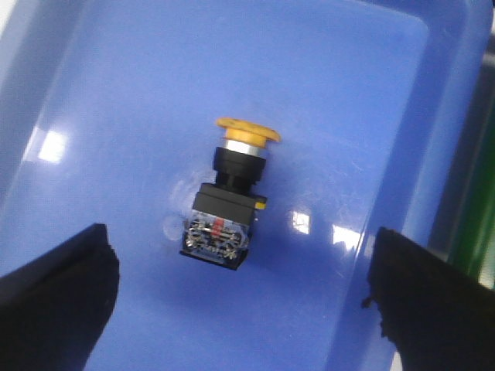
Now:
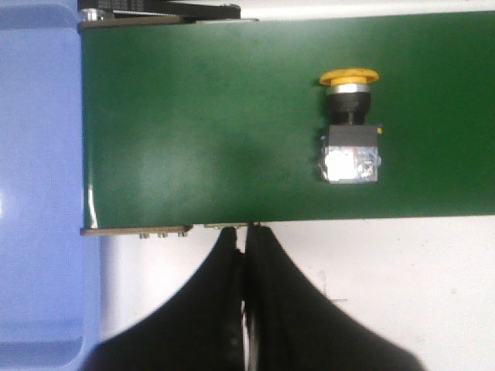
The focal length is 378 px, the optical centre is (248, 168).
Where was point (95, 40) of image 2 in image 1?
out of view
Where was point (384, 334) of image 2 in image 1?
out of view
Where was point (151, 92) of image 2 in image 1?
out of view
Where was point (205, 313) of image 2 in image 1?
on the gripper
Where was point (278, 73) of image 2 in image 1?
out of view
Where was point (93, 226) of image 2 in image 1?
out of view
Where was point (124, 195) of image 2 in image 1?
out of view
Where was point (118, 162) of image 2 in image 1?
out of view
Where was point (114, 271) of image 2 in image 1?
out of view
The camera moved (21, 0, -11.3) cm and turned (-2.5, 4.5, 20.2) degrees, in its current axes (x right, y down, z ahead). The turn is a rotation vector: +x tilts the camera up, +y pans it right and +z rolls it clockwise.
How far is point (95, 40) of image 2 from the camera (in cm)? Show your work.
Same point in image 1: out of view, so can't triangulate
Depth by eye ~ 28.0 cm
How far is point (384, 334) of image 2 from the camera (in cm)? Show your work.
Same point in image 1: out of view, so can't triangulate
Depth by eye ~ 33.7 cm
